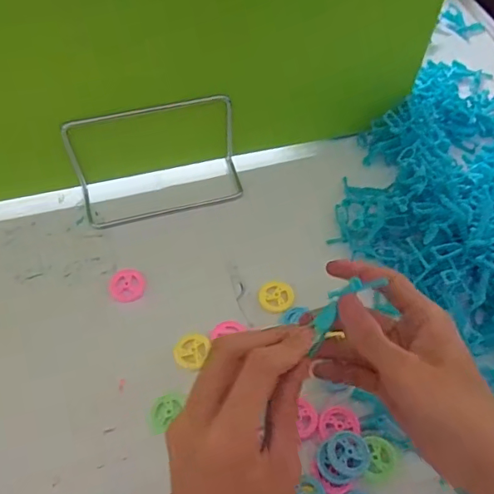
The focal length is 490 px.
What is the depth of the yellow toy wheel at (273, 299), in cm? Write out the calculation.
Edges: (257, 297), (295, 297)
Physical size ≈ 3.2 cm
Size in pixels = 295 − 257 = 38 px
Depth = focal length × physical size / size in pixels = 490 × 3.2 / 38 = 41.3 cm
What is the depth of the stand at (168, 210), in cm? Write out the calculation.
Edges: (74, 173), (233, 145)
Physical size ≈ 14.9 cm
Size in pixels = √((233 − 74)² + (173 − 145)²) = 161 px
Depth = focal length × physical size / size in pixels = 490 × 14.9 / 161 = 45.3 cm
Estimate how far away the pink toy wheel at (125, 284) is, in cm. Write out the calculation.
Edges: (108, 286), (145, 286)
Physical size ≈ 3.2 cm
Size in pixels = 145 − 108 = 37 px
Depth = focal length × physical size / size in pixels = 490 × 3.2 / 37 = 42.4 cm
